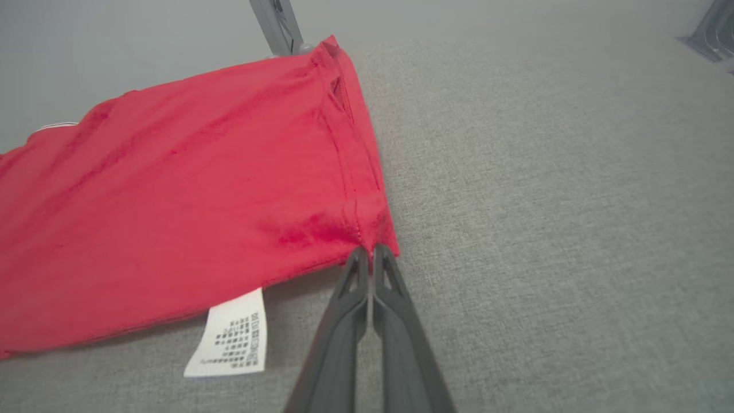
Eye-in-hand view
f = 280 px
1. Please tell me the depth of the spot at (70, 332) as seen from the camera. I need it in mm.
Maybe 139 millimeters.
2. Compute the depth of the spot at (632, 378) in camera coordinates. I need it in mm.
Depth: 104 millimeters.
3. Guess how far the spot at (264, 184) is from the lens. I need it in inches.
Around 6.7 inches.
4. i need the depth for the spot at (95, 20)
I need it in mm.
The depth is 489 millimeters.
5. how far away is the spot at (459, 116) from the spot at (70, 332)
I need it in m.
It comes to 0.257 meters.
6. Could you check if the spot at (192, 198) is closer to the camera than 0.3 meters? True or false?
true
